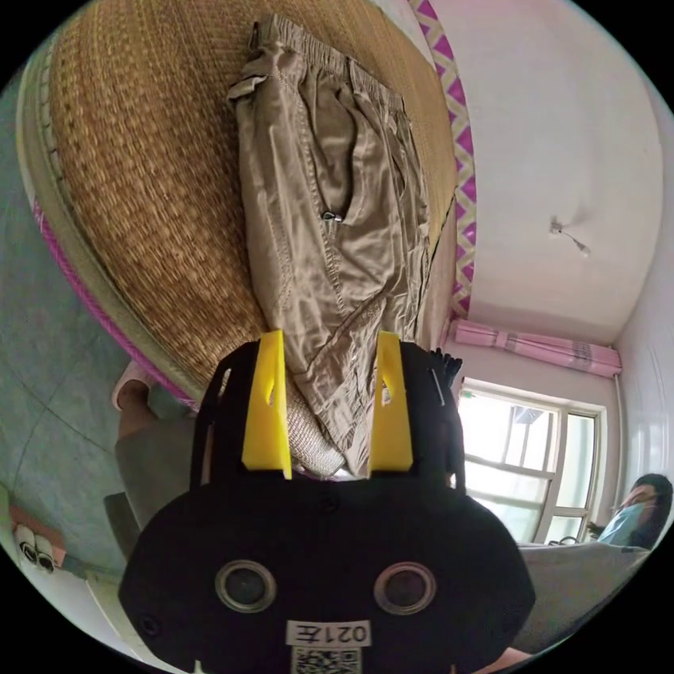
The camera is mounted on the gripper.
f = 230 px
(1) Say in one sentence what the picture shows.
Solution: A fisheye view shows a black and yellow gripper reaching toward light brown pants on a woven mat in a bright room.
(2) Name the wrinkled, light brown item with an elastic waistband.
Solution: A pair of pants
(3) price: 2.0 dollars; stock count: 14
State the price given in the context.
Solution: 2.0 dollars
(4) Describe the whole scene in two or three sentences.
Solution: A black gripper with yellow fingers is held over a pair of light brown pants lying on a woven straw mat. The room has white walls, a bright window and a pink curtain rolled or gathered near it. Part of a person's leg, a pair of shoes on the floor and a dark-haired person near the window are also visible.
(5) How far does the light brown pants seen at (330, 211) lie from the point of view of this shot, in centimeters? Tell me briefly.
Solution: Close to 19.8 cm.
